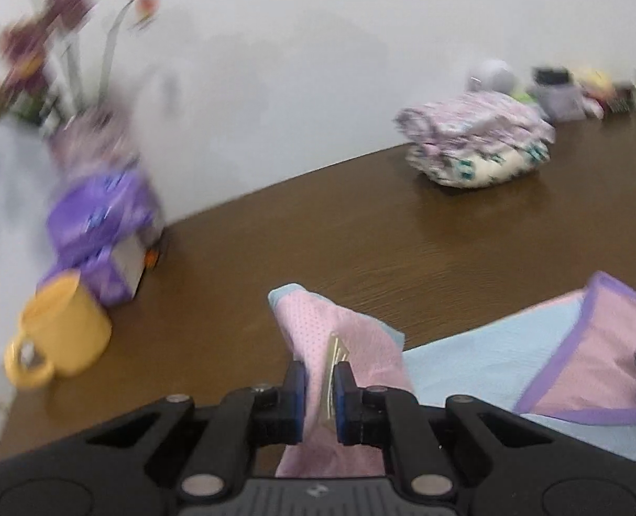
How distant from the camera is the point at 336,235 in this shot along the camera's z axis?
45.1cm

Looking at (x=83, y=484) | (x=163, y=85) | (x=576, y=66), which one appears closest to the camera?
(x=83, y=484)

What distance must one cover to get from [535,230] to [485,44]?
17.74 inches

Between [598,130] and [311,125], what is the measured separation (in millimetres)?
521

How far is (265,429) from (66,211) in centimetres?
43.6

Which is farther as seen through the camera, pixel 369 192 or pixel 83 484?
pixel 369 192

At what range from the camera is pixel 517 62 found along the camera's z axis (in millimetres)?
622

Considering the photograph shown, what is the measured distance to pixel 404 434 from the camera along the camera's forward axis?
7.7cm

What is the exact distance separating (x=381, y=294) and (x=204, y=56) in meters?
0.474

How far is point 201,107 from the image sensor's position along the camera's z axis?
0.585 meters

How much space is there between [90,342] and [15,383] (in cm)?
10.7

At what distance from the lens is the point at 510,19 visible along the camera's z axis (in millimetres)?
579

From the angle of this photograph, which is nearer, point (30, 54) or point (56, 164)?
point (30, 54)

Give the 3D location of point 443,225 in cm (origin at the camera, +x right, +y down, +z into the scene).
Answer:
(13.8, -3.7, 41.2)

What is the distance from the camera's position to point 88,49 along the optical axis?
0.494m

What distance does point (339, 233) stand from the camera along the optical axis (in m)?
0.452

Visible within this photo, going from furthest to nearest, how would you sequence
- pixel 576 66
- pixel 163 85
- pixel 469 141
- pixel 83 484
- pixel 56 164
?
pixel 576 66, pixel 163 85, pixel 56 164, pixel 469 141, pixel 83 484

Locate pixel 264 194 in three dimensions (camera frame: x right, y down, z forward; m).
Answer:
(-0.087, -0.102, 0.623)

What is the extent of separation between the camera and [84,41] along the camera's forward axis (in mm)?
484

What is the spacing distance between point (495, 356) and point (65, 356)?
16.41 inches

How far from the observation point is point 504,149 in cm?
43.0

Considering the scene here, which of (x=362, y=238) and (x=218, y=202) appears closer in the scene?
(x=362, y=238)

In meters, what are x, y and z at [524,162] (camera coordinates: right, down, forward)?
(0.260, -0.124, 0.436)
